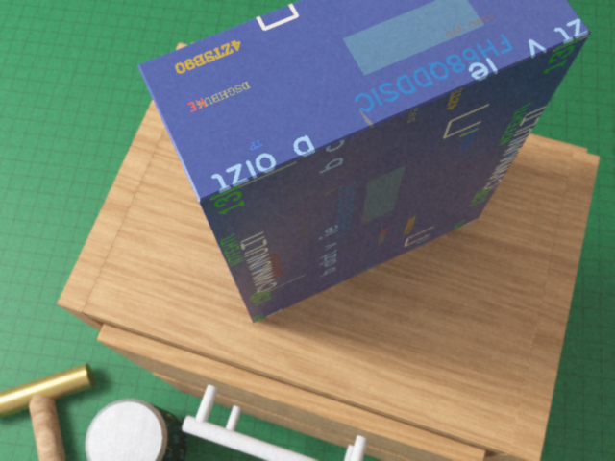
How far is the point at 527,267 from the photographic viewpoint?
1.393ft

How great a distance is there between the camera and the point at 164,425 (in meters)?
0.60

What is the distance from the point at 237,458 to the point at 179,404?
0.279 ft

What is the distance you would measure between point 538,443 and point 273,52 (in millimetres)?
277

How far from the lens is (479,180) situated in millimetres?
358

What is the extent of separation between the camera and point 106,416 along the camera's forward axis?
0.60m

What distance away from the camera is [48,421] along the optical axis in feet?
2.26

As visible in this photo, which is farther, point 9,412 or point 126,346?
point 9,412

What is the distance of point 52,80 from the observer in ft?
2.82

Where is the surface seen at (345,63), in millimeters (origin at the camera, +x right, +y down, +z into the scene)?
(14, -62, 249)

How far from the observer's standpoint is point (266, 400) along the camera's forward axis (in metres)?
0.45

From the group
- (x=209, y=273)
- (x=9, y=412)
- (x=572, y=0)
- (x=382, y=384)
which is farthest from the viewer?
(x=572, y=0)

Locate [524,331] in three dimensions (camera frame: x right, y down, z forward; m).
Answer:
(0.134, 0.063, 0.410)

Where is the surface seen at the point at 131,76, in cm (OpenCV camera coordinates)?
(-22.8, -19.9, 85.9)

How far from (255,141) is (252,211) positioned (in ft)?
0.11

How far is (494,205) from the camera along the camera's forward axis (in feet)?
1.44

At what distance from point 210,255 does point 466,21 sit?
0.24 metres

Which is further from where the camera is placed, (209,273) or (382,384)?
(209,273)

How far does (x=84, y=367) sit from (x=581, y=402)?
53.0cm

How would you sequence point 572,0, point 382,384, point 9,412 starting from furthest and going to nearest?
1. point 572,0
2. point 9,412
3. point 382,384

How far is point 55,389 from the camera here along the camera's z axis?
0.70 meters

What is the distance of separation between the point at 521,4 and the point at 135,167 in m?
0.28

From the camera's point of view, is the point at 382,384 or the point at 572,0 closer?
the point at 382,384
